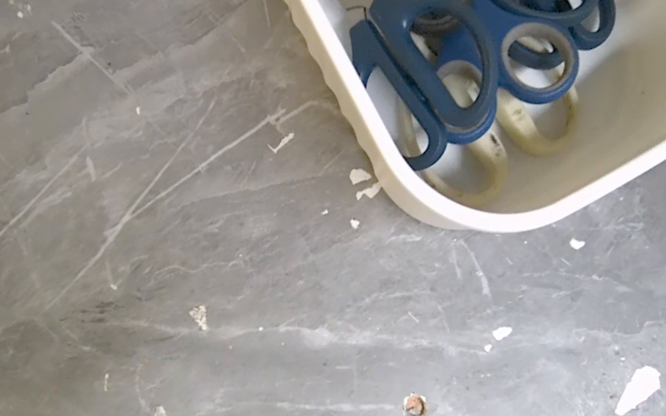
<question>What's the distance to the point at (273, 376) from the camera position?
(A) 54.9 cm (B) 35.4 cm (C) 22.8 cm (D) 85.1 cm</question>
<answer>C</answer>
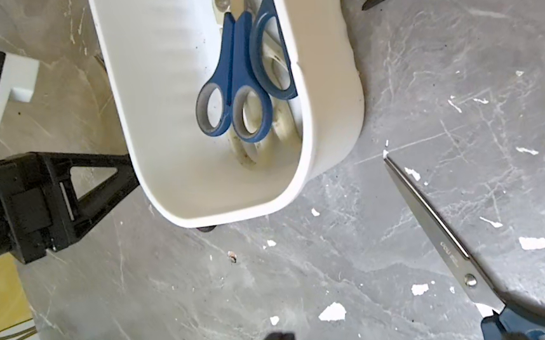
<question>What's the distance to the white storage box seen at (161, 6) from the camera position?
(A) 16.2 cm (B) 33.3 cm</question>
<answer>B</answer>
